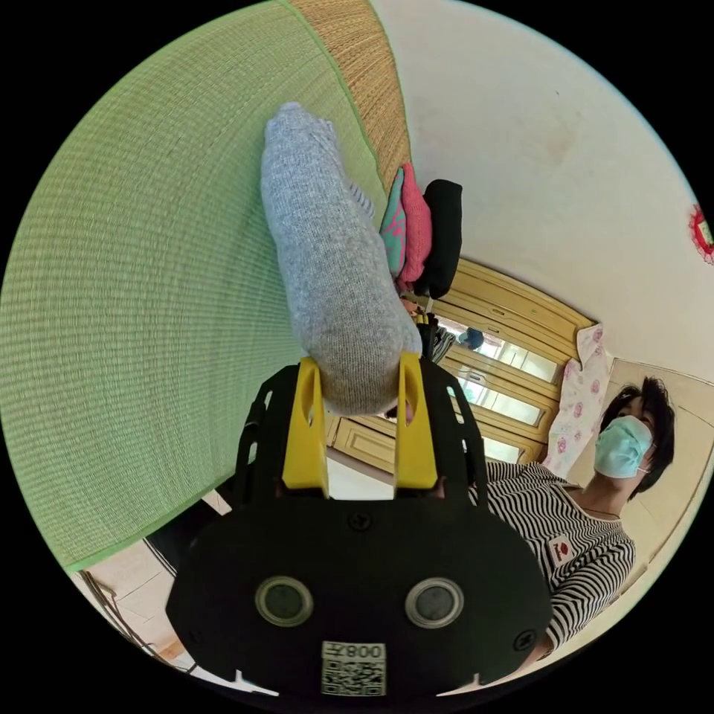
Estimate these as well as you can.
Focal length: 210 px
Looking at this photo, what's the depth of the spot at (389, 439)?
=> 163 cm
which of the spot at (460, 302) and the spot at (421, 264) does the camera see from farther away
=> the spot at (460, 302)
How much is the distance from the spot at (523, 452) to the spot at (460, 302)?
=> 142 cm
I'd like to know the distance between the spot at (389, 439) and the spot at (289, 514).
=> 170 cm
I want to know how far the spot at (523, 452) is from the camera.
=> 141 cm
